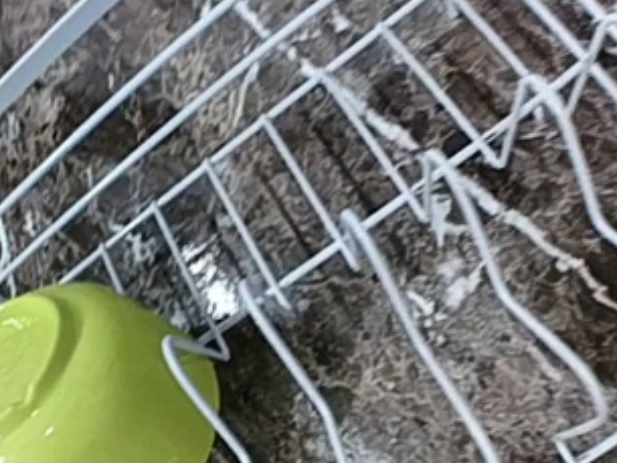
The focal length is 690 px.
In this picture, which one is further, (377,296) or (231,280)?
(231,280)

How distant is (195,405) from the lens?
20.9cm

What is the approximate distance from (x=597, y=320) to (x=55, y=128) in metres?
0.275

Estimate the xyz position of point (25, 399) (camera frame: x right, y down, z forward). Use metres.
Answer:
(-0.081, 0.048, 0.184)

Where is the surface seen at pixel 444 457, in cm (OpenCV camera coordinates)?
(5.1, 8.2, 24.3)

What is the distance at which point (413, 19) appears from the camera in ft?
0.921

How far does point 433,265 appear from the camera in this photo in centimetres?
25.9

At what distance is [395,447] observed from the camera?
0.821 feet

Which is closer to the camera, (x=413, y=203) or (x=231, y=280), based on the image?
(x=413, y=203)

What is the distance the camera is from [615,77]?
0.245 meters

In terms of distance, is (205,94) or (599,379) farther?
(205,94)

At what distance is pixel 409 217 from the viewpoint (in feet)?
0.873

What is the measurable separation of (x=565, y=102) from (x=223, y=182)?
0.481ft

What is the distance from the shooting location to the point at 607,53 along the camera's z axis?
9.76 inches

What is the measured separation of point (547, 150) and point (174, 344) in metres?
0.152

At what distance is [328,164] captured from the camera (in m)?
0.283

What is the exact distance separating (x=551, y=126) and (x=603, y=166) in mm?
25

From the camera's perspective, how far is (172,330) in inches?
8.93

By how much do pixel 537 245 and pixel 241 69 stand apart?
0.135 meters

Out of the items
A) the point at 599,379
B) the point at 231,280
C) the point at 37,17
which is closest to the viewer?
the point at 599,379

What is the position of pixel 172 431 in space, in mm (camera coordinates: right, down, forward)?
(-40, 61, 200)

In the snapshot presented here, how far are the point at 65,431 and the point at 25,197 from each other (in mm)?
197

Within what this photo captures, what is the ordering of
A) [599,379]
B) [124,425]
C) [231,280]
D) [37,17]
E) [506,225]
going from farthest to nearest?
1. [37,17]
2. [231,280]
3. [506,225]
4. [599,379]
5. [124,425]
